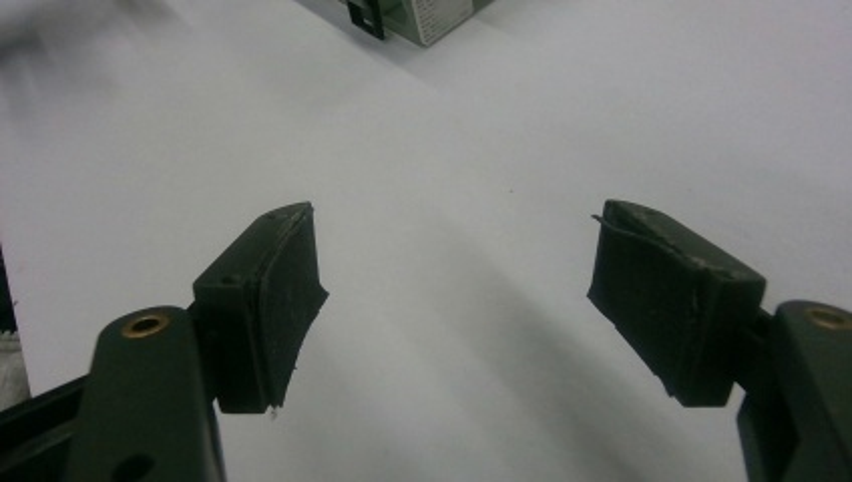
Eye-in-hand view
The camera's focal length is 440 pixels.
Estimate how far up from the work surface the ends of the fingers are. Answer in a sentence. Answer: The drop is 0.04 m.
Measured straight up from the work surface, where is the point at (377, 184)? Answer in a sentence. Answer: Its height is 0.00 m.
